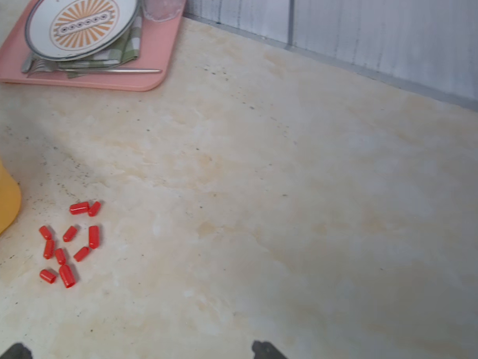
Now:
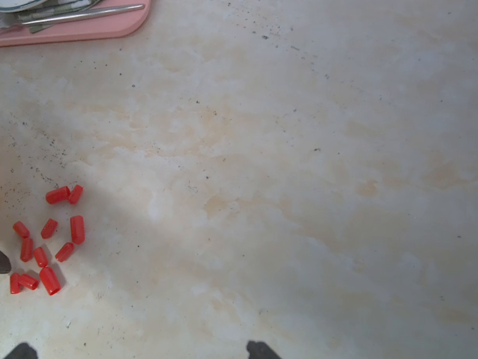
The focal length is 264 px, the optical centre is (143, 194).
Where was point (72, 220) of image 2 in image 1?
[89, 229]
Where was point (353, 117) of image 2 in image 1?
[312, 174]
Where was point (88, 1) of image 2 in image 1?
[117, 61]
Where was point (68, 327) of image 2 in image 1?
[78, 316]
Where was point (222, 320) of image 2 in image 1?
[205, 319]
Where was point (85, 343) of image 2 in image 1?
[91, 330]
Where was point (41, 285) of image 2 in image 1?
[58, 279]
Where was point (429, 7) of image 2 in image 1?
[368, 103]
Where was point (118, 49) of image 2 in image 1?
[138, 100]
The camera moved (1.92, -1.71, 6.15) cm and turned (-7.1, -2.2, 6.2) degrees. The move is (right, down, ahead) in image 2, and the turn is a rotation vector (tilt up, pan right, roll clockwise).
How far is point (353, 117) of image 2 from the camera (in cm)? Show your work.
Same point in image 1: (312, 174)
Lens distortion: small
Without the rotation = (312, 174) rotated by (7.1, 2.2, -6.2) degrees = (325, 120)
Parallax in x = 325 - 353 = -28 px
Pixels from centre = 325 - 143 = 182 px
Depth = (focal length * move right - pixels from centre * move ahead) / parallax = (264 * 1.92 - 182 * 6.15) / (-28) = (506.88 - 1119.3) / (-28) = -612.42 / (-28) = 21.9 cm
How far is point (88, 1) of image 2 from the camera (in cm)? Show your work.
Same point in image 1: (117, 61)
Lens distortion: small, but non-square pixels can throw off triangulation
Depth: about 31.2 cm
